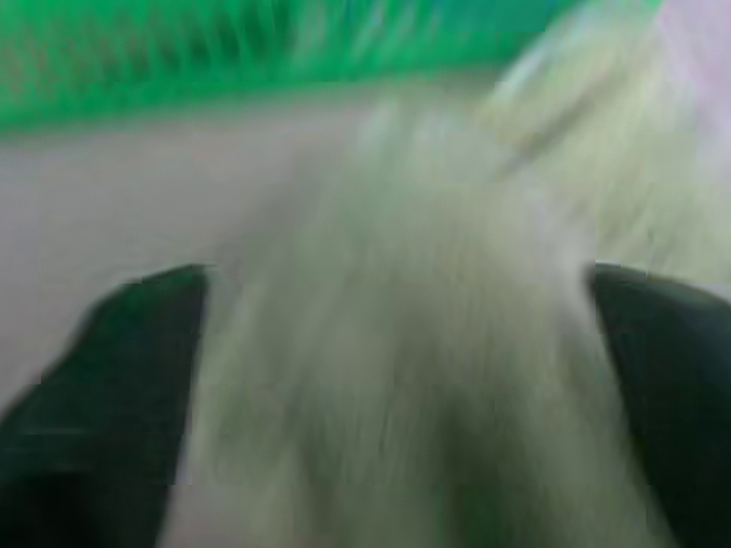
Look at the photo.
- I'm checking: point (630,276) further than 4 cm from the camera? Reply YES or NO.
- YES
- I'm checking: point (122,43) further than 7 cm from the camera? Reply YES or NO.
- YES
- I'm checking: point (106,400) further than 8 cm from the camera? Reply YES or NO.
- NO
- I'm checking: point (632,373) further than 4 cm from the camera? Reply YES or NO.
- YES
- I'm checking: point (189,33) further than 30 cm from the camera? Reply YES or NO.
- NO
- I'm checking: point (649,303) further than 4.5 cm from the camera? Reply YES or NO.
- YES
